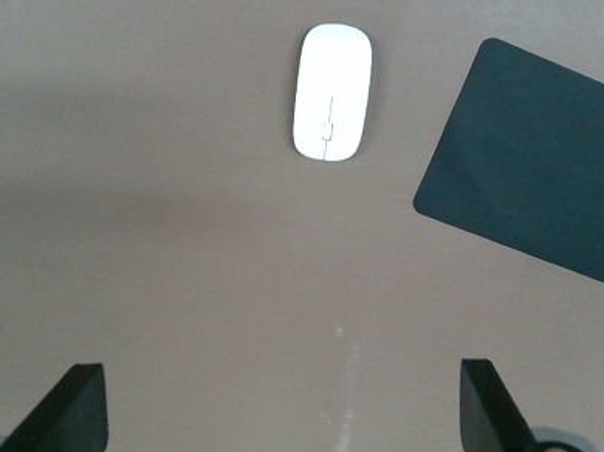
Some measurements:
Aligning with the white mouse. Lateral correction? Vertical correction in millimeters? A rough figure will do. right by 19 millimetres, up by 98 millimetres
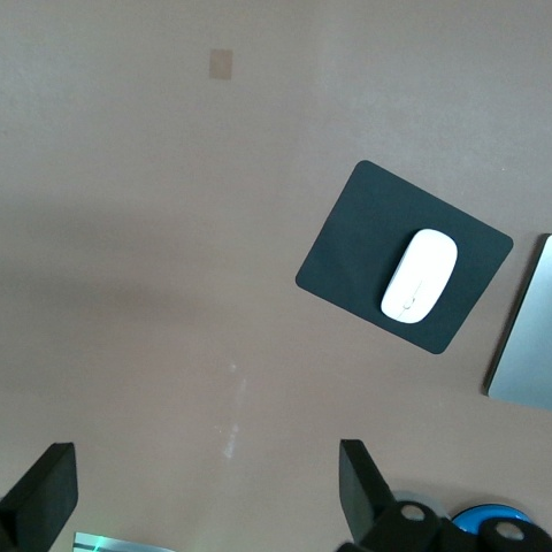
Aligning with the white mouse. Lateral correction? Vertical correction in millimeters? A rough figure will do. right by 219 millimetres, up by 45 millimetres
